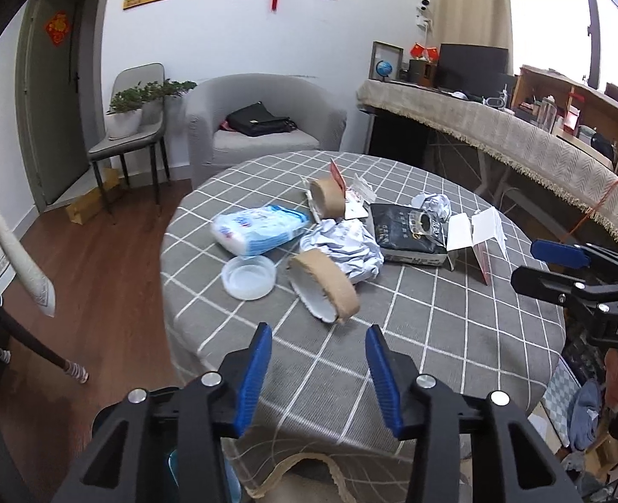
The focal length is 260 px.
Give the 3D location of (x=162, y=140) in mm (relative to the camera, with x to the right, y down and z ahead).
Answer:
(-881, -672, 1291)

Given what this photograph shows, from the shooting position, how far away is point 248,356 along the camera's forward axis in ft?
0.30

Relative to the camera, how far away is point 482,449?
4.8 centimetres

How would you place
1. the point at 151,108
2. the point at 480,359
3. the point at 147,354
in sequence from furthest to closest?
the point at 151,108, the point at 147,354, the point at 480,359

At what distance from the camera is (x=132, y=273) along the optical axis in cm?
88.4

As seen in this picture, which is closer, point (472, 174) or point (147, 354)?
point (147, 354)

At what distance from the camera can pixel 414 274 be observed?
0.714 feet

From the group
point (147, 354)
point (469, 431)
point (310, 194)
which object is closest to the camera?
point (469, 431)

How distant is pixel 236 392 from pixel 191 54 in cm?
174.1

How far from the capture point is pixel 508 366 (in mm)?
141

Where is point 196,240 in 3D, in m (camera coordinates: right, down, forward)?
(-0.106, -0.011, 0.231)

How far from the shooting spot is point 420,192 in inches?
14.57

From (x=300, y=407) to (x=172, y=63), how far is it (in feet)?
5.77

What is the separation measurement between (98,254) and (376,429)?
1334 millimetres

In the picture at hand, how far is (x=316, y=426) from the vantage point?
115 millimetres

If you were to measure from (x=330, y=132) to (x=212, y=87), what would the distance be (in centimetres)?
68.6

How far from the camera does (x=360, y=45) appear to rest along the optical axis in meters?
1.32

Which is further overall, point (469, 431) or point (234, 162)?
point (234, 162)

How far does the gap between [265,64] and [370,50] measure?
711 mm

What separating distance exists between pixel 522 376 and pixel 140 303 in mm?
1001

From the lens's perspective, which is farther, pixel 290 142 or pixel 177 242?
pixel 290 142

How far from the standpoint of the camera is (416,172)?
45.0cm

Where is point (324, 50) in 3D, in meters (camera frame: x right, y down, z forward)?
(0.088, -1.290, 1.312)
